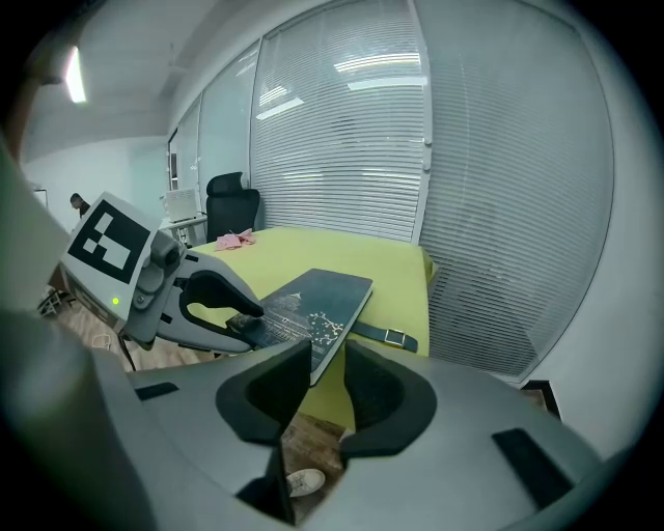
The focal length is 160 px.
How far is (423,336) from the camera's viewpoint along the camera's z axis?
0.612ft

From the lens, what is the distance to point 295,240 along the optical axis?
2.039ft

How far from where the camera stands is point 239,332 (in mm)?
167

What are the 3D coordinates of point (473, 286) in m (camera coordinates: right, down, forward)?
(0.632, 0.110, 0.556)

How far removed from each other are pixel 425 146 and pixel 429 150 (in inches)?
0.81

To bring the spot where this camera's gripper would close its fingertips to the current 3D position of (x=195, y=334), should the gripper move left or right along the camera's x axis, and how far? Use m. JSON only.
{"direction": "left", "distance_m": 0.118}

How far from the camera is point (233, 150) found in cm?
92.9

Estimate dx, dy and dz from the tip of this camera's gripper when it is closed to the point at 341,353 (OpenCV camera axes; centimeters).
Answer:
(1.8, 5.2, 5.8)

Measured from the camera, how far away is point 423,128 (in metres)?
0.45

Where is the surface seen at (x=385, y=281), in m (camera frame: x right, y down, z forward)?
(0.114, 0.042, 0.326)

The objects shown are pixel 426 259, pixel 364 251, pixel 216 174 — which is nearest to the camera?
pixel 364 251

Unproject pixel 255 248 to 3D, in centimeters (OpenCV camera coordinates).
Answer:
(-26.9, -4.9, 51.4)

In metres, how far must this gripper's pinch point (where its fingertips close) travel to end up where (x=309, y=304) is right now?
0.12

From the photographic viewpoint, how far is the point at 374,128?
0.53m

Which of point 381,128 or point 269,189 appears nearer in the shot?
point 381,128

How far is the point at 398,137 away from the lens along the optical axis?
50.5 centimetres

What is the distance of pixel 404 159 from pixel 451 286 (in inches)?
23.27

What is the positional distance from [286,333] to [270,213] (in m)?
0.94

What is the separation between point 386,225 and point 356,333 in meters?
0.57

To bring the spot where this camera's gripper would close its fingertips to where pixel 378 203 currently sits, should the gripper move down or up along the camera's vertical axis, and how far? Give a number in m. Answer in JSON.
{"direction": "up", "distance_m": 0.308}

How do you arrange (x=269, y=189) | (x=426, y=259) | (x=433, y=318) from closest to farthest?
(x=426, y=259), (x=433, y=318), (x=269, y=189)

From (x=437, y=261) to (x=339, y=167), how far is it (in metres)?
0.61

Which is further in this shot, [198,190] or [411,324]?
[198,190]

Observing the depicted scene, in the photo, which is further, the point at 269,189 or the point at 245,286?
the point at 269,189

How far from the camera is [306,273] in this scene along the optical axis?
1.053 feet

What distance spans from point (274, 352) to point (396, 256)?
1.527ft

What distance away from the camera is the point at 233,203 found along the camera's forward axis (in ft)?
3.06
